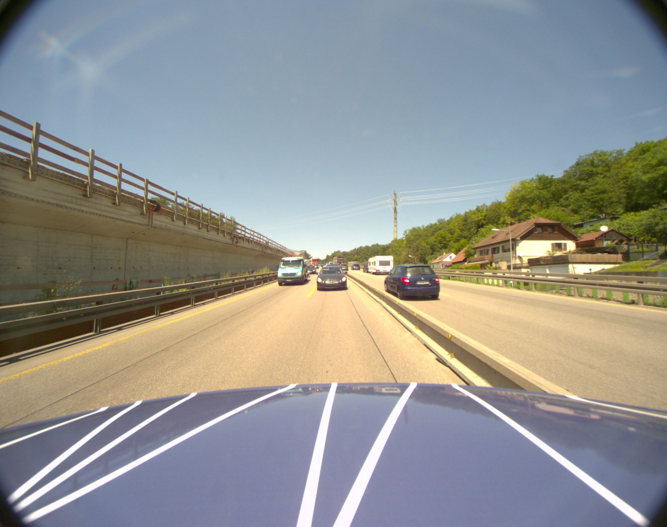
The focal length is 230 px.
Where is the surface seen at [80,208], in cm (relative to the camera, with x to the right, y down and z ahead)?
(-890, -200, 820)

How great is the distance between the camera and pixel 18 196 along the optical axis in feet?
21.6

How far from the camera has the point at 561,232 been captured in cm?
3767

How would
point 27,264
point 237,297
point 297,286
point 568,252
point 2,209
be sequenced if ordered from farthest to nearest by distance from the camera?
point 568,252
point 297,286
point 237,297
point 27,264
point 2,209

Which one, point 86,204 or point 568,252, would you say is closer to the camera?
point 86,204

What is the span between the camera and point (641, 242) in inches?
1257

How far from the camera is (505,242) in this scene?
4052cm

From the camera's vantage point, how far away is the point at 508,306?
8352 millimetres

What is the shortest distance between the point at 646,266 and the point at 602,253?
5.47m

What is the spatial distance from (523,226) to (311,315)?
47914mm

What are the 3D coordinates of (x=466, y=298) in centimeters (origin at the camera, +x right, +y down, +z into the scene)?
(595, 145, 1055)

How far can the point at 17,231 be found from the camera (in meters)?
7.33

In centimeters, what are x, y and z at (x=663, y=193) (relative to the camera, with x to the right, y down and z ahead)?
(7242, -1587, 5161)

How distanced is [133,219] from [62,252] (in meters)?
2.63

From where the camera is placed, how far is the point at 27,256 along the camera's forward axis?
7.57 meters

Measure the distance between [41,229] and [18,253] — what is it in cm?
95

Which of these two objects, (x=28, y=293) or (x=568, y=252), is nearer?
(x=28, y=293)

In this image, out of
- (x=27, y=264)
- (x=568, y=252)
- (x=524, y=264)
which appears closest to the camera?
(x=27, y=264)

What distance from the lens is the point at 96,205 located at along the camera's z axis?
28.7 feet

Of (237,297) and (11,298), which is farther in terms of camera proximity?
(237,297)

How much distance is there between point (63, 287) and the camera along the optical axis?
860cm

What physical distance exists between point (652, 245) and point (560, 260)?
1386 centimetres

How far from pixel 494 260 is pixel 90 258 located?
173 feet
